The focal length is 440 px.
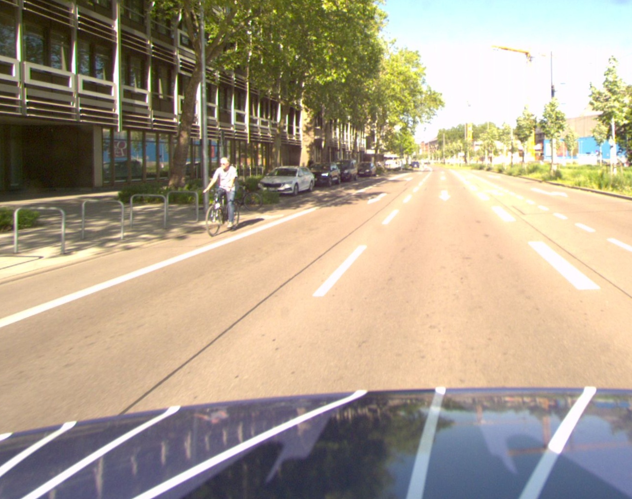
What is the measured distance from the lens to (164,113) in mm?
27699

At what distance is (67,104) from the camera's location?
72.3ft

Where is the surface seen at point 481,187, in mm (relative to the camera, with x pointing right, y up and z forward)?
(9292, 3244, 23314)

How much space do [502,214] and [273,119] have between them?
37752 millimetres

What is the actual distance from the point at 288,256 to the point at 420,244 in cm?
246

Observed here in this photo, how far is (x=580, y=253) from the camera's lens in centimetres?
682

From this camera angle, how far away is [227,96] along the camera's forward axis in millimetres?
37027

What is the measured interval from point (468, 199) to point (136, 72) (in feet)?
67.9

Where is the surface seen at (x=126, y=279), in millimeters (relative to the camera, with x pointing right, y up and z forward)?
(-2714, -371, 8154)

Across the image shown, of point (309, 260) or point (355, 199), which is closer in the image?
point (309, 260)

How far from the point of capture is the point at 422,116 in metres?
54.4

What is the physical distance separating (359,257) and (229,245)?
3.73 metres

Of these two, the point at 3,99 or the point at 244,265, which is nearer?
the point at 244,265

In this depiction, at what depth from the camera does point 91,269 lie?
9314 mm

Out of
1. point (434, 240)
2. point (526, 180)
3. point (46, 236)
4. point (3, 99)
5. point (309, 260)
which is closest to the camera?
point (309, 260)

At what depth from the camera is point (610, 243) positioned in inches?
288

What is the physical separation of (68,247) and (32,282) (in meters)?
2.89

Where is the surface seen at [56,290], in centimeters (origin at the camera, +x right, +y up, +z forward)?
(-344, -47, 780)

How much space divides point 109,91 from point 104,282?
2034 centimetres

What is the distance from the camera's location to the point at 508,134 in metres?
45.9

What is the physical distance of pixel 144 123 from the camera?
2620 cm

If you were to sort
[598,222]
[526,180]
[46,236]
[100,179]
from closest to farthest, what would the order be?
[598,222] < [46,236] < [100,179] < [526,180]

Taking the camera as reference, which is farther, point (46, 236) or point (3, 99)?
point (3, 99)
